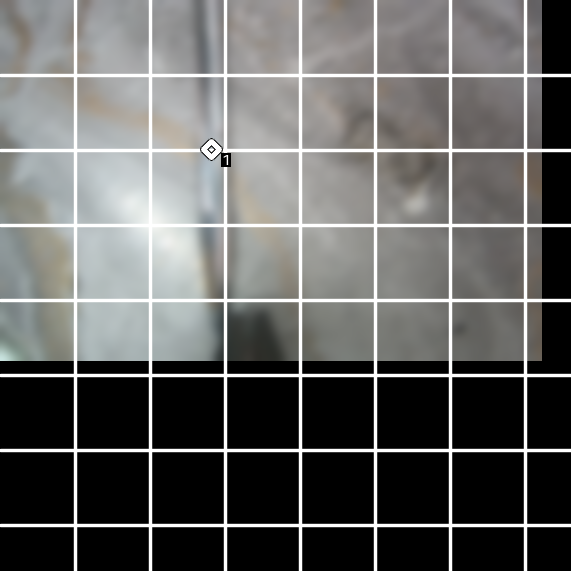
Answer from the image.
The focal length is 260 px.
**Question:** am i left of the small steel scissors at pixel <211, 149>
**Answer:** no

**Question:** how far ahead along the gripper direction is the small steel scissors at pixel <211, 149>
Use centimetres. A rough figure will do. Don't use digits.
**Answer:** three centimetres

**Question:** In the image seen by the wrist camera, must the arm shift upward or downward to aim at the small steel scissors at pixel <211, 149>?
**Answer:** up

